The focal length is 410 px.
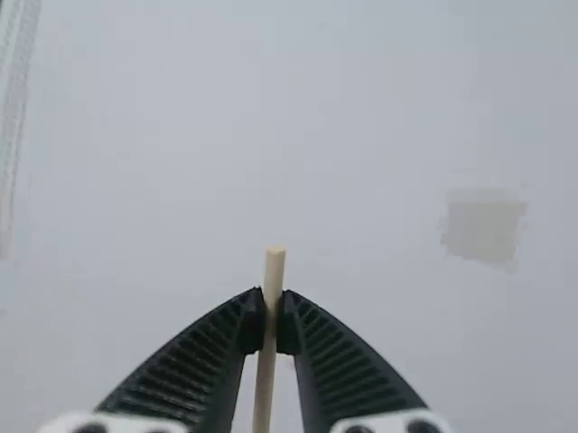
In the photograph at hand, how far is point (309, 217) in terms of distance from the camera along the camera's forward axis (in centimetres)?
39.4

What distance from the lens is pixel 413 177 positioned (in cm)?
37.5

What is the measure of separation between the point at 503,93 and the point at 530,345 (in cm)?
21.9

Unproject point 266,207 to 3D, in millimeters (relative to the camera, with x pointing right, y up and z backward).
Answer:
(-30, 9, -397)

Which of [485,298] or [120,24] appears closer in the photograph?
[485,298]

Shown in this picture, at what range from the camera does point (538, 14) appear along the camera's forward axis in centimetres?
34.8

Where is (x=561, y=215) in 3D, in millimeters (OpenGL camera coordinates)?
(222, 1, -345)

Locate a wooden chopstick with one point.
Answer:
(273, 265)

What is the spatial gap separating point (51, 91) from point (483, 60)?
41.9 centimetres

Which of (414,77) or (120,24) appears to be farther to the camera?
(120,24)

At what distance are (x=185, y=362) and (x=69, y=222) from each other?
1.301 ft

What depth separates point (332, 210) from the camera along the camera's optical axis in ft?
1.291

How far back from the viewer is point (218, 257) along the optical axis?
15.89 inches

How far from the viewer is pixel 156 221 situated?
41.3 cm

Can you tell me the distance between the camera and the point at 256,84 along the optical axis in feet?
1.307

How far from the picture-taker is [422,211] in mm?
373

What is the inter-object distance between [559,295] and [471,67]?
21.1cm
